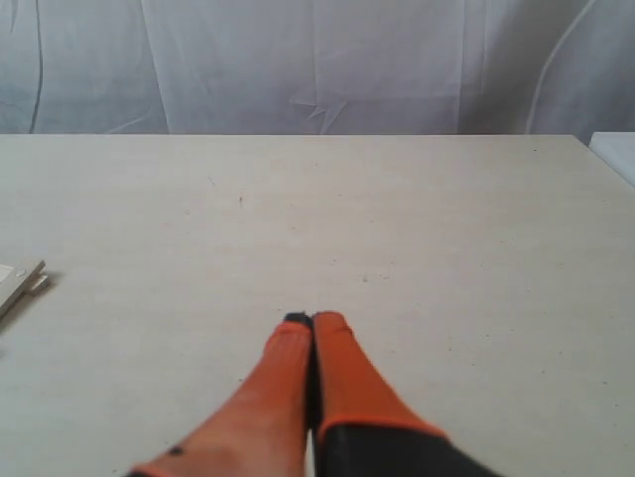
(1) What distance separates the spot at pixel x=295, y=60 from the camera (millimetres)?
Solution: 732 mm, roughly.
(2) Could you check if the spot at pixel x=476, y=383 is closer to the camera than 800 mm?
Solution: yes
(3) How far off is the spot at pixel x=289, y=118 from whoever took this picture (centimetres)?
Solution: 78.2 cm or so.
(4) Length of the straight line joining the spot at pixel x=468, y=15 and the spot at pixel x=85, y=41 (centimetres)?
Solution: Around 55.7 cm, point to point.
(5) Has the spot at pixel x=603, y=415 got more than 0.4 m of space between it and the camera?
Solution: no
